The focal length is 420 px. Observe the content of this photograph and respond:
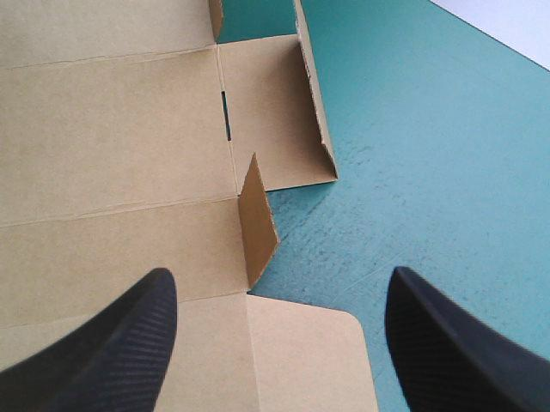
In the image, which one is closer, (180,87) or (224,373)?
(224,373)

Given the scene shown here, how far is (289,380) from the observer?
368mm

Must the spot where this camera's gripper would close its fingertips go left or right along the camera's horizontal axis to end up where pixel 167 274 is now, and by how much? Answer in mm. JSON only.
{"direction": "left", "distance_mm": 30}

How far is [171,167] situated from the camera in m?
0.436

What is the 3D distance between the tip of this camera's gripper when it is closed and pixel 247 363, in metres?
0.278

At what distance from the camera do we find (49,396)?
0.062 meters

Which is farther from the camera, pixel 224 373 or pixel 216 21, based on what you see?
pixel 216 21

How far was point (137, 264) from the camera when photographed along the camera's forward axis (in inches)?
15.77

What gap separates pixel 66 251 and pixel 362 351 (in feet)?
0.947

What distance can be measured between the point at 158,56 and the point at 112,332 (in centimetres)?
44.4

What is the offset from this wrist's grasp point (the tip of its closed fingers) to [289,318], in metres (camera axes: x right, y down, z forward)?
(0.012, 0.088, 0.265)

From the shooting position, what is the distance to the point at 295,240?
41.8 cm

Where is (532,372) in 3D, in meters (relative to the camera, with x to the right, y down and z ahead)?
(0.042, 0.031, 0.070)

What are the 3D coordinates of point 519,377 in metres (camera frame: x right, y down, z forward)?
(0.039, 0.031, 0.068)

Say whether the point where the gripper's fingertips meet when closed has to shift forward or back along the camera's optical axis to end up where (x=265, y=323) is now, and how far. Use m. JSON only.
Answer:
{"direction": "forward", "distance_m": 0.262}

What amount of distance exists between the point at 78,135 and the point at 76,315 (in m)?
0.181

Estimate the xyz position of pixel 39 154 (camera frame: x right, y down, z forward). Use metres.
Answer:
(-0.238, -0.032, 0.435)

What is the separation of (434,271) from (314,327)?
0.420 feet

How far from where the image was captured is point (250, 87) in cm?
47.2

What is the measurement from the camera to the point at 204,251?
16.03 inches

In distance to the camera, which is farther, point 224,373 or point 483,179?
point 483,179

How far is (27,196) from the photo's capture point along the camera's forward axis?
41.9cm

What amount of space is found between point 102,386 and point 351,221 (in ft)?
1.201

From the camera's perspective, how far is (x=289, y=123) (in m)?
0.459

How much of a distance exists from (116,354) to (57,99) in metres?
0.444
